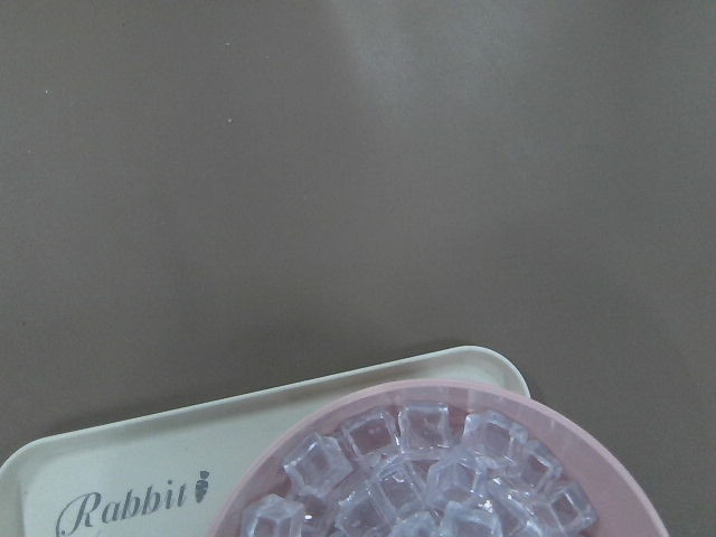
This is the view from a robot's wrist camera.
**Please report the distance between the lens and pixel column 619, row 88. Reply in plain English.**
Close to 0.367 m.

**does pixel column 508, row 316 sit closer to the lens than pixel column 593, row 473 does
Reply YES or NO.**
NO

**What's the z-distance of pixel column 84, row 72 from the camera? Reply in plain English.**
About 0.351 m from the camera.

